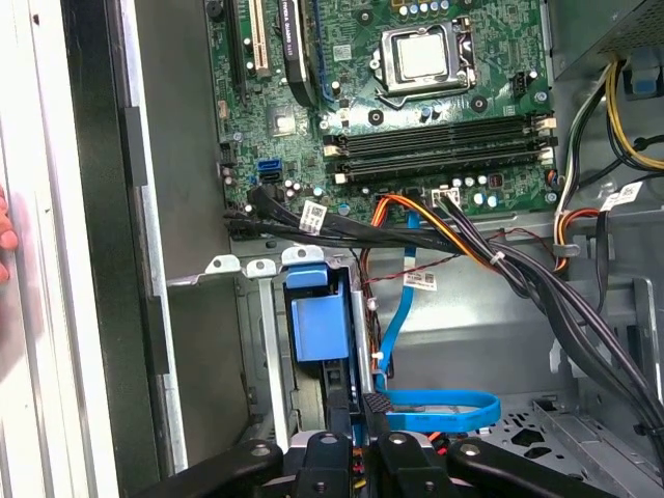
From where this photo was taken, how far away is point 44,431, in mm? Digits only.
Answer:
357
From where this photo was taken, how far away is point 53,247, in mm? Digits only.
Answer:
352
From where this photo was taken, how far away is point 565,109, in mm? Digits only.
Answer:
302
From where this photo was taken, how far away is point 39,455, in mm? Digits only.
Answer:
358
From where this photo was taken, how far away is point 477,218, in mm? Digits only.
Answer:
309
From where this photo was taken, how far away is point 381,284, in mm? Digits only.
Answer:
327
